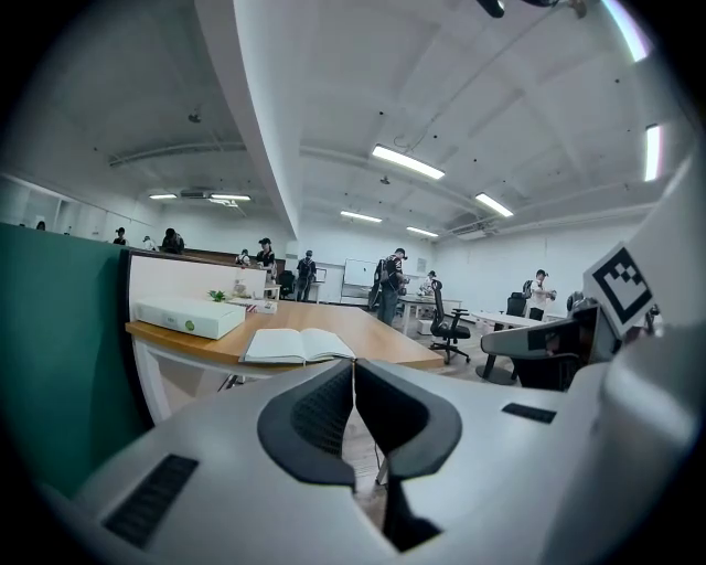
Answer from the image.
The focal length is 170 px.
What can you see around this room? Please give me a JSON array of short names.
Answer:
["book", "white box", "small green plant", "desk", "office chair", "people", "ceiling lights", "whiteboard", "green partition", "black and white marker", "gripper"]
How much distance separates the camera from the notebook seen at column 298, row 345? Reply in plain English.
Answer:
From the viewpoint of this photo, the notebook seen at column 298, row 345 is 0.42 m away.
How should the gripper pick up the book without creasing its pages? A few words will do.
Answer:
Close it first, then grip gently.
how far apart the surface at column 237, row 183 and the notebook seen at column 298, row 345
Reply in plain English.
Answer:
The straight-line distance between the surface at column 237, row 183 and the notebook seen at column 298, row 345 is 5.25 m.
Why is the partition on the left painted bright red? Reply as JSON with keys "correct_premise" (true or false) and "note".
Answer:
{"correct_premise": false, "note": "The partition on the left is dark green, not bright red."}
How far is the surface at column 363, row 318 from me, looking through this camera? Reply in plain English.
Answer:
In this image, the depth of the surface at column 363, row 318 is roughly 1.01 m.
